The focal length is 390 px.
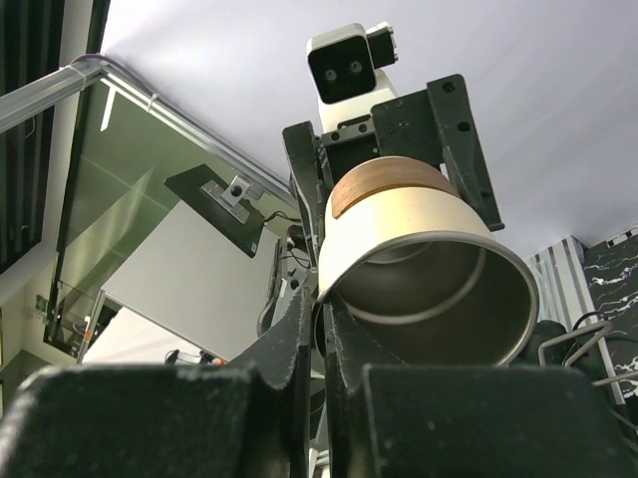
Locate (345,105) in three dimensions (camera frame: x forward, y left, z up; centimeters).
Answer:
(28.6, -1.6, 10.1)

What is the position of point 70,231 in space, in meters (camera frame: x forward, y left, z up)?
(3.955, 2.586, 0.120)

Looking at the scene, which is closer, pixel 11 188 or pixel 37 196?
pixel 11 188

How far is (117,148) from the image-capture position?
3094mm

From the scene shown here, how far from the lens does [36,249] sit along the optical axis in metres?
3.806

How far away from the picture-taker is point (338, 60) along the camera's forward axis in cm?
26.6

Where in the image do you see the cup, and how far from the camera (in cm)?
(419, 270), 19.6 cm

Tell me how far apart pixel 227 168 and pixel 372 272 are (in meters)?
0.706

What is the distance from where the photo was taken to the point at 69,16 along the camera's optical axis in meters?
2.279

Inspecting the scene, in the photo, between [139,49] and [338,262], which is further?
[139,49]

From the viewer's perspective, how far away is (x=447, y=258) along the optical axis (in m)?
0.187

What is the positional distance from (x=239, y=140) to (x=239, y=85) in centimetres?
11.6

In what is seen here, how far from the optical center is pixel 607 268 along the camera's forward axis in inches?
25.19

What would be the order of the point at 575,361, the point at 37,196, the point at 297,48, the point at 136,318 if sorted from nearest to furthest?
the point at 575,361, the point at 297,48, the point at 136,318, the point at 37,196

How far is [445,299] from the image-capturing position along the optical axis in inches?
7.39

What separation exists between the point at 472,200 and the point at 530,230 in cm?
67.2

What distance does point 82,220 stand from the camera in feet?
12.464

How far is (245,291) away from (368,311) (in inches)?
91.51
